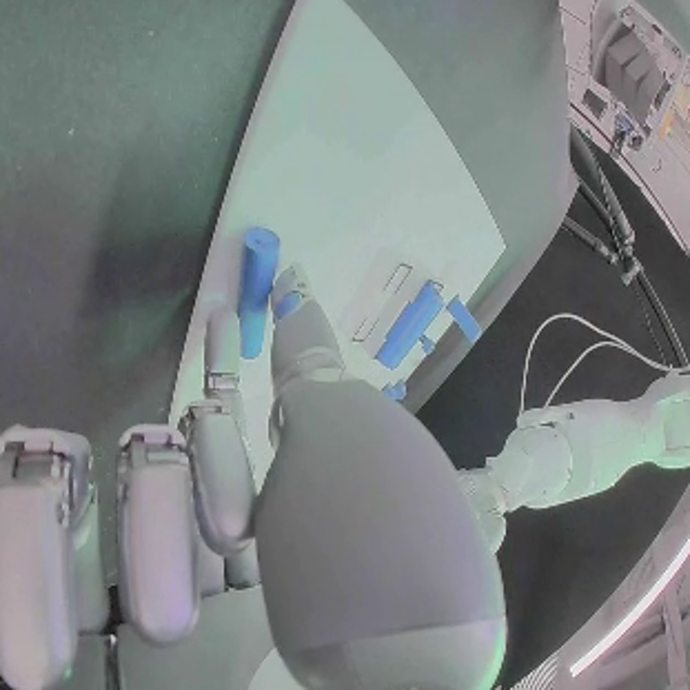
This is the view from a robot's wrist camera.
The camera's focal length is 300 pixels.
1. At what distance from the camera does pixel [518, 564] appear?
Close to 87.0 centimetres.
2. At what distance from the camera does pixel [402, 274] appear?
Close to 19.8 centimetres.
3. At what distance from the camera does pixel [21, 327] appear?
Close to 5.9 centimetres.
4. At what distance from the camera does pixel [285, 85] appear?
Close to 8.3 centimetres.
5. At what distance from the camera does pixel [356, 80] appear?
Close to 9.9 centimetres.
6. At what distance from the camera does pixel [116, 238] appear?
Close to 7.4 centimetres.
